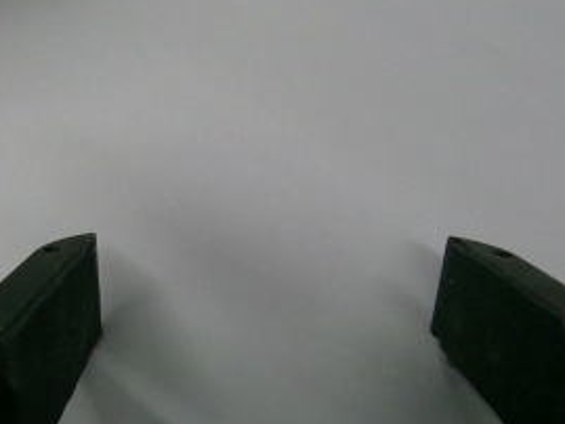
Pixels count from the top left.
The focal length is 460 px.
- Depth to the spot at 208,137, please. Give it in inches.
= 5.1
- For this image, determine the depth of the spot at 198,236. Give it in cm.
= 11.2
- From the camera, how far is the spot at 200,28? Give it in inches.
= 6.0
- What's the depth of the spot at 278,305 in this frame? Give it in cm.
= 10.5
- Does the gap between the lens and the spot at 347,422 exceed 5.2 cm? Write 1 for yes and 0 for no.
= 1
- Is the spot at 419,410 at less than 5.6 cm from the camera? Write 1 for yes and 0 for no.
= 0
